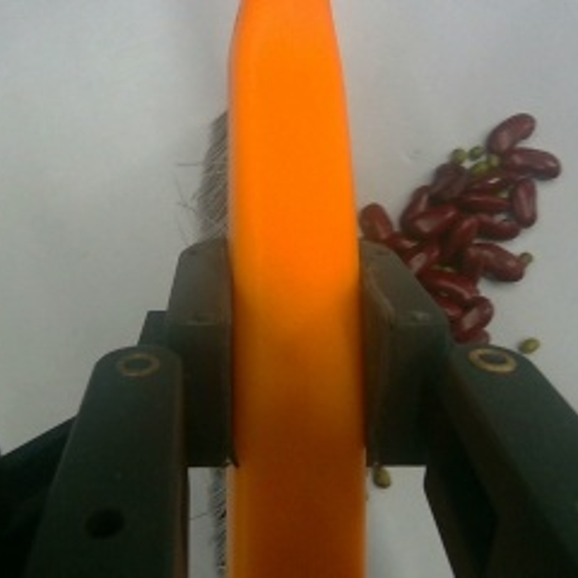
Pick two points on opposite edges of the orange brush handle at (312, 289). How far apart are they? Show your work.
Actual span ~ 2.0 cm
Edges: (234, 289), (357, 289)
Apparent span = 357 - 234 = 123 px
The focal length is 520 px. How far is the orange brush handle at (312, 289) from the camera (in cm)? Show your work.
Distance = focal length * actual span / apparent span = 520 * 2.0 / 123 = 8.5 cm
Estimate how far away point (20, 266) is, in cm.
16.1
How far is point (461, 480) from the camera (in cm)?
6.8
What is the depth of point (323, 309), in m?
0.08
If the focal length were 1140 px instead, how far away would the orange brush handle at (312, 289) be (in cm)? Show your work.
Distance = focal length * actual span / apparent span = 1140 * 2.0 / 123 = 18.5 cm
